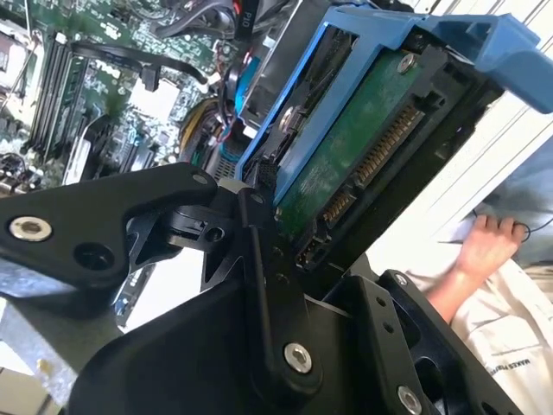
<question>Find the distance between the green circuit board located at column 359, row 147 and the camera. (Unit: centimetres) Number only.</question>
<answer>10</answer>
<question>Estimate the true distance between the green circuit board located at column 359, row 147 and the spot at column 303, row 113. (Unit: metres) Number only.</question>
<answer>0.06</answer>
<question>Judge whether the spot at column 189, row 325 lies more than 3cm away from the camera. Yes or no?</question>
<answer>Yes</answer>
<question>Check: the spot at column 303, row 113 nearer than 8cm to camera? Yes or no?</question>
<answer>No</answer>
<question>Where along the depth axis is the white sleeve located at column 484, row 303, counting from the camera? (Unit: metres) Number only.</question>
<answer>0.67</answer>
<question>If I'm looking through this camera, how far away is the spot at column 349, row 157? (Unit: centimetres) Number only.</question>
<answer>10</answer>
